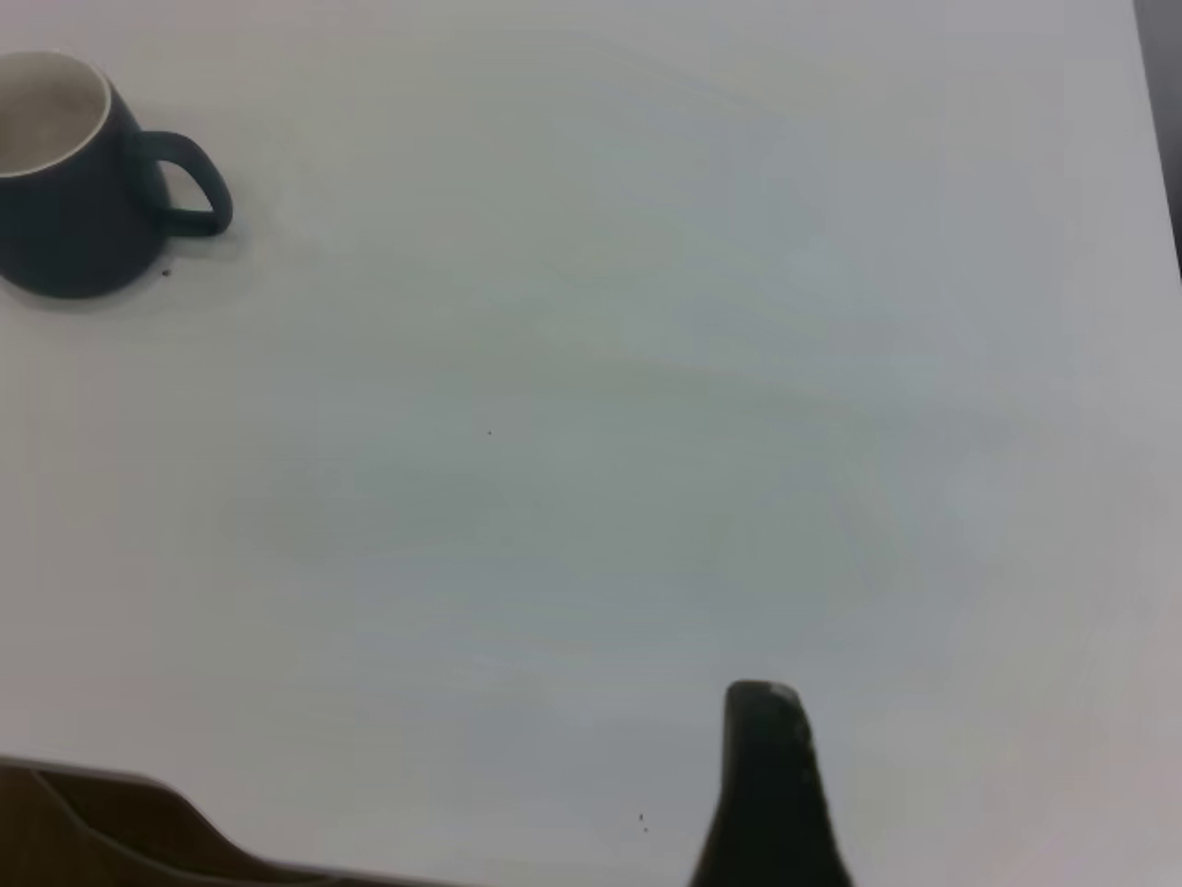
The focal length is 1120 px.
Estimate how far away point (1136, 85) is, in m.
0.651
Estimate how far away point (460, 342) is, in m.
0.556
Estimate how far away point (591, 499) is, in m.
0.514
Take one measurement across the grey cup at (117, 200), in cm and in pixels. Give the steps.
True size ≈ 9.9 cm
Edges: (117, 91), (117, 291)
Size in the image = 291 - 91 = 200 px
